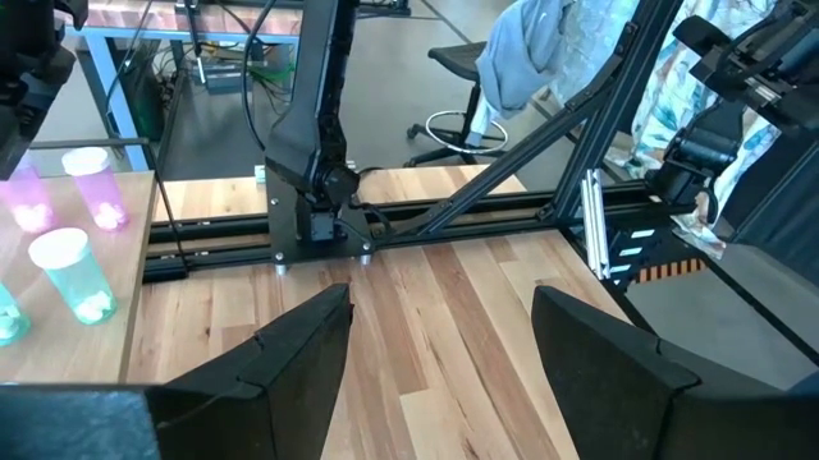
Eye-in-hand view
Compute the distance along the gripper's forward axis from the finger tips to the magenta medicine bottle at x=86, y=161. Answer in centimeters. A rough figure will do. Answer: 20 centimeters
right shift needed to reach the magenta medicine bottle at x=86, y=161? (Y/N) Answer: N
